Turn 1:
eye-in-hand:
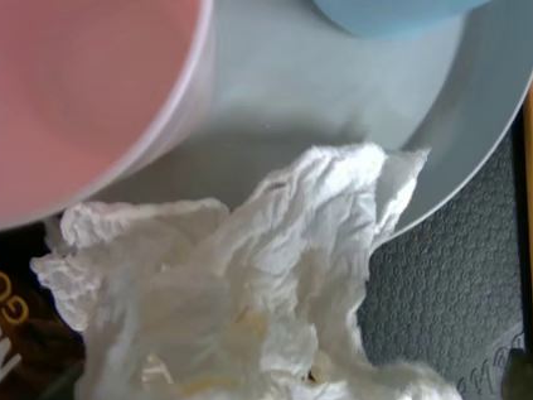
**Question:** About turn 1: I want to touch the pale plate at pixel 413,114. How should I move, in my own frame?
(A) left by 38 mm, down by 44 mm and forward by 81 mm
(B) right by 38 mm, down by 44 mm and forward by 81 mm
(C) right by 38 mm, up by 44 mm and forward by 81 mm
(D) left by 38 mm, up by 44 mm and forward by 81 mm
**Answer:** (C) right by 38 mm, up by 44 mm and forward by 81 mm

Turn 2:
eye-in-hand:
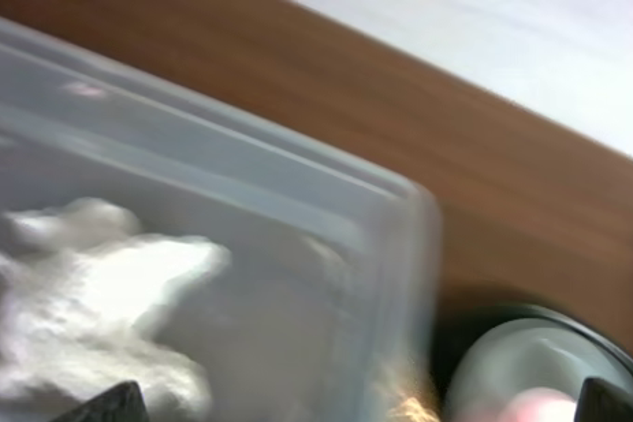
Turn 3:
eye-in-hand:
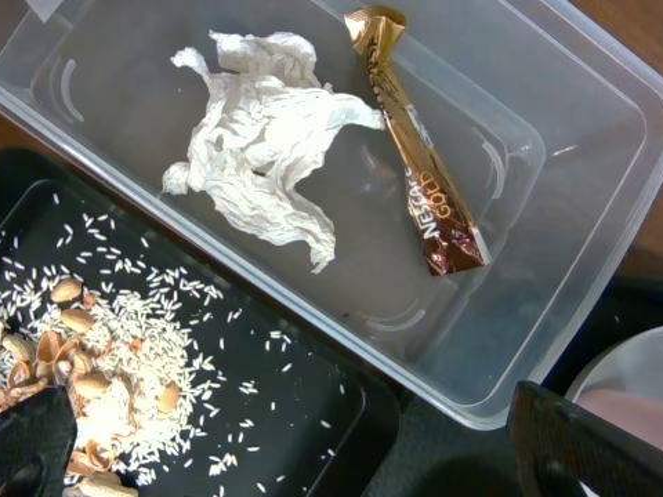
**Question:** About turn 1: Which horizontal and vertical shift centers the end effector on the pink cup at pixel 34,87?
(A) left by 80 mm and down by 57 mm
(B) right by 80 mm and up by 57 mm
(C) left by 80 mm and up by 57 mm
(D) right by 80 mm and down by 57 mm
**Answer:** (C) left by 80 mm and up by 57 mm

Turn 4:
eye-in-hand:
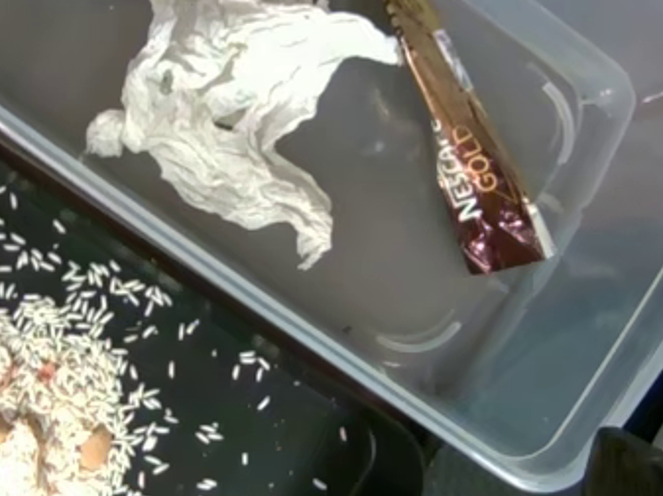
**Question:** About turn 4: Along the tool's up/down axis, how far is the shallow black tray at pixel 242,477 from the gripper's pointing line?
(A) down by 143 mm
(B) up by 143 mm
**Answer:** (A) down by 143 mm

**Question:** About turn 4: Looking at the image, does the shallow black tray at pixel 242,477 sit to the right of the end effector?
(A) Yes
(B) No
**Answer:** (B) No

